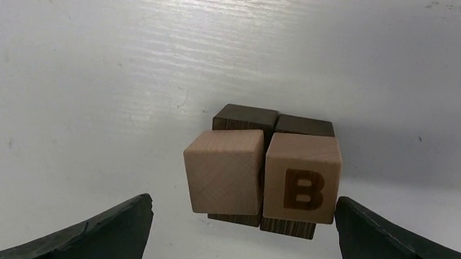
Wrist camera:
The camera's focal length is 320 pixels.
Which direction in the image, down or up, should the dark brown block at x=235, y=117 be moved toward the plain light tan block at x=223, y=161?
down
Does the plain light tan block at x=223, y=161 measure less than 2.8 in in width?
yes
